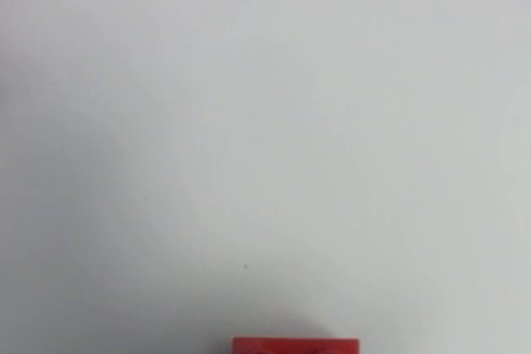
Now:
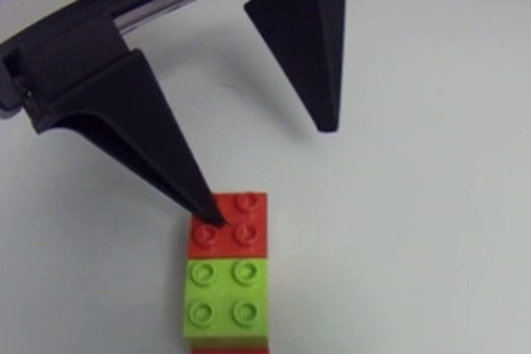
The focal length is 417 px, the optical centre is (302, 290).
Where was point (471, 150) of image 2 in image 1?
[243, 1]
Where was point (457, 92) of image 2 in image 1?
out of view
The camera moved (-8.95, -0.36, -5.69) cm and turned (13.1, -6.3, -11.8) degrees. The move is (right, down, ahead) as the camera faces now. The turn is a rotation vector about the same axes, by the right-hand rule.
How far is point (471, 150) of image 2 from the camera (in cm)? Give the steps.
In image 1: (243, 1)
Lens distortion: too large to triangulate
Estimated depth ≈ 23.1 cm
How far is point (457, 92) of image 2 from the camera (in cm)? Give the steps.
In image 1: out of view, so can't triangulate
Estimated depth ≈ 25.4 cm
